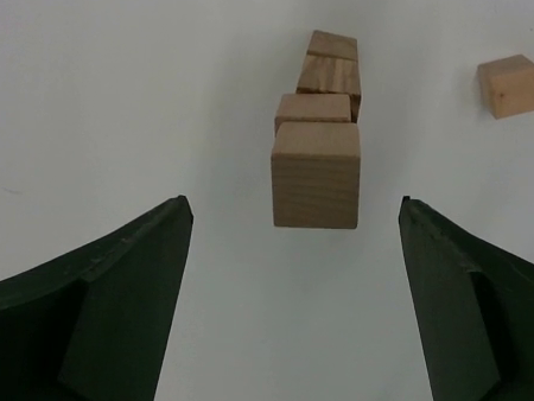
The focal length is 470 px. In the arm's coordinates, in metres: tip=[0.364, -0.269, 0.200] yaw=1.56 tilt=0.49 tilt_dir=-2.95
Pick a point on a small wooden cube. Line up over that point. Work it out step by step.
Small wooden cube: pixel (512, 89)
Spot straight below the gripper: (297, 190)
Gap right in the image ≈ 0.115 m
Gap up in the image ≈ -0.004 m
Image right, in the arm's axes = (cos(yaw), sin(yaw)) = (cos(1.56), sin(1.56)) = (0.011, 1.000)
Image up, in the arm's axes = (-sin(yaw), cos(yaw)) = (-1.000, 0.011)
Move = gap right × image right + gap up × image up = 0.115 × (0.011, 1.000) + (-0.004) × (-1.000, 0.011) = (0.005, 0.115) m
New position = tip + move = (0.364, -0.269) + (0.005, 0.115) = (0.369, -0.154) m
Distance to move = √(0.005² + 0.115²) = 0.115 m
Lined up to begin with (within 0.02 m)? 0.115 ≥ 0.02, so no
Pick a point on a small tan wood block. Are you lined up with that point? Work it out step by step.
Small tan wood block: pixel (324, 74)
Spot straight below the gripper: (297, 190)
Gap right in the image ≈ 0.002 m
Gap up in the image ≈ 0.020 m
Image right, in the arm's axes = (cos(yaw), sin(yaw)) = (cos(1.56), sin(1.56)) = (0.011, 1.000)
Image up, in the arm's axes = (-sin(yaw), cos(yaw)) = (-1.000, 0.011)
Move = gap right × image right + gap up × image up = 0.002 × (0.011, 1.000) + 0.020 × (-1.000, 0.011) = (-0.020, 0.002) m
New position = tip + move = (0.364, -0.269) + (-0.020, 0.002) = (0.344, -0.267) m
Distance to move = √((-0.020)² + 0.002²) = 0.02010 m
Lined up (within 0.02 m)? 0.02010 ≥ 0.02, so no
